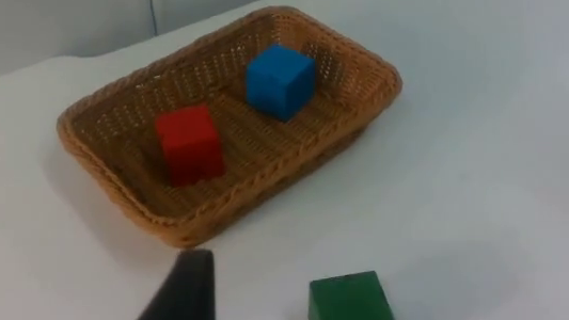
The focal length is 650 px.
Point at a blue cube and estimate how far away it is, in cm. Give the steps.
Location: (281, 75)
Edge pixels: (265, 113), (294, 50)
Apparent span = sqrt((294 - 265)**2 + (113 - 50)**2) = 69 px
Real span ~ 7.0 cm
Depth = focal length * real span / apparent span = 650 * 7.0 / 69 = 65.9 cm
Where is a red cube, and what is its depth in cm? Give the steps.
Location: (186, 130)
Edge pixels: (180, 109), (200, 179)
Apparent span = sqrt((200 - 180)**2 + (179 - 109)**2) = 73 px
Real span ~ 6.8 cm
Depth = focal length * real span / apparent span = 650 * 6.8 / 73 = 60.5 cm
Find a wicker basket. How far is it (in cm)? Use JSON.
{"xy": [107, 128], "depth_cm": 63.4}
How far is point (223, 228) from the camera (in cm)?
57.1
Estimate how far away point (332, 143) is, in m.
0.569
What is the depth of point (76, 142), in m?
0.573
